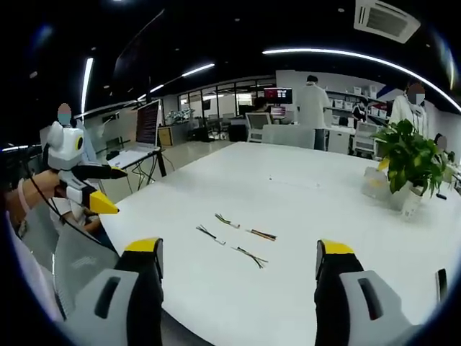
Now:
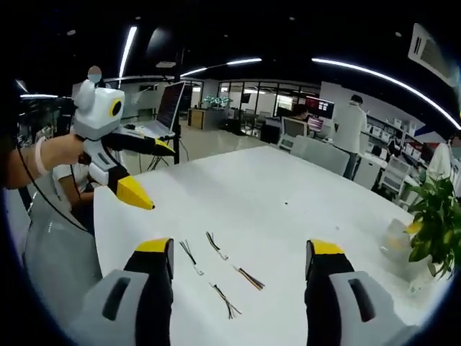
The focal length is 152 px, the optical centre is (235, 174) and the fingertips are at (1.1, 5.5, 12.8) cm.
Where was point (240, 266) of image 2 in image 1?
[252, 228]
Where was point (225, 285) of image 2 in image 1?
[246, 245]
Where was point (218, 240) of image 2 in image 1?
[226, 216]
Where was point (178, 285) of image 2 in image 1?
[208, 258]
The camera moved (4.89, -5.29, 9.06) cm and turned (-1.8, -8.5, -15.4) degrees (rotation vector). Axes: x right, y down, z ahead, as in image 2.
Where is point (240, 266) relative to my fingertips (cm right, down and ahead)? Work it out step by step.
Match in image 1: (252, 228)
Lens distortion: too large to triangulate
Estimated depth ≈ 28.3 cm
Right of the camera ≈ 1.1 cm
Down from the camera ≈ 19.7 cm
From the fingertips = (right, down, depth) - fingertips = (1.1, 19.7, 28.3) - (1.1, 5.5, 12.8) = (0.0, 14.2, 15.5) cm
Between the fingers? no
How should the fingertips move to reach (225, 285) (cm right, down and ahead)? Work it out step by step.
Match in image 1: (246, 245)
Lens distortion: too large to triangulate
Estimated depth ≈ 23.9 cm
Right of the camera ≈ -1.9 cm
Down from the camera ≈ 21.5 cm
From the fingertips = (right, down, depth) - fingertips = (-1.9, 21.5, 23.9) - (1.1, 5.5, 12.8) = (-3.0, 16.0, 11.1) cm
Between the fingers? no
